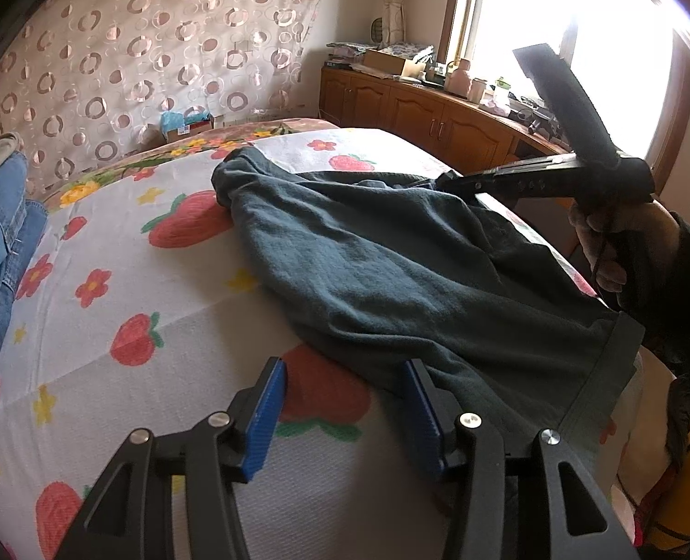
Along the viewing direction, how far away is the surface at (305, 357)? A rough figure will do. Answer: 5 in
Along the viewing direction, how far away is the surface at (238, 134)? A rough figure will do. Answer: 42 in
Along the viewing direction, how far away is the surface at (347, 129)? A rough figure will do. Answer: 14 in
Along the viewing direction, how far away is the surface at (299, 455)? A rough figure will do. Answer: 4 in
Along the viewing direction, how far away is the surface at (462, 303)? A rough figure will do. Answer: 6 in
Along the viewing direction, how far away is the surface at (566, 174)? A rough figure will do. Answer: 5 in
